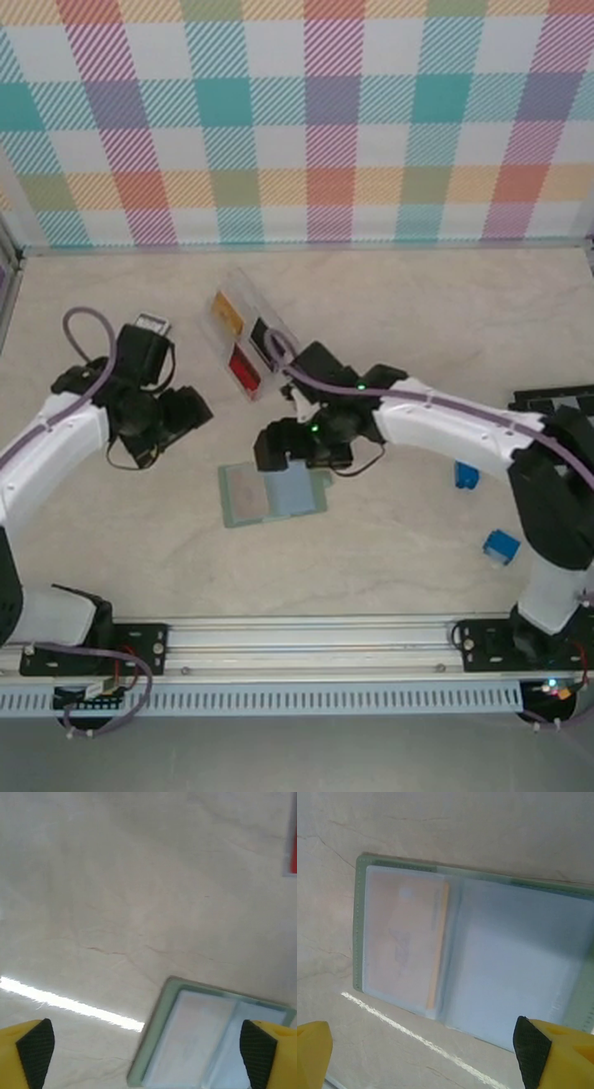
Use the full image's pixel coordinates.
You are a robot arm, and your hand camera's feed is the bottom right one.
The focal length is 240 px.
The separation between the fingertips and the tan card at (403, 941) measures 8.0 cm.
